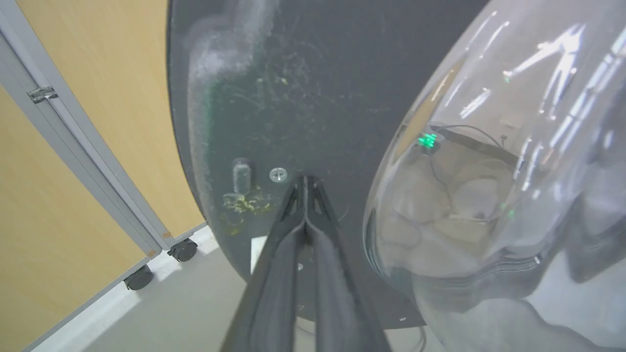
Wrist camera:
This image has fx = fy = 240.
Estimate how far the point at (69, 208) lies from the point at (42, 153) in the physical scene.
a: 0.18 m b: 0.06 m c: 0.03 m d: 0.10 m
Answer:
d
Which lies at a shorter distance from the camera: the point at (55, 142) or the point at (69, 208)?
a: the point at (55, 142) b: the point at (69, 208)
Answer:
a
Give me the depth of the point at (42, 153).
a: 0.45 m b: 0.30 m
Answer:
b
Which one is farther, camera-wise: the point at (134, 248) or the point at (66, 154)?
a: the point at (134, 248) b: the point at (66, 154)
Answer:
a
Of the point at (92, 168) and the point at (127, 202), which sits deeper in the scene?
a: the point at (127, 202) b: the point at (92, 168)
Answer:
a
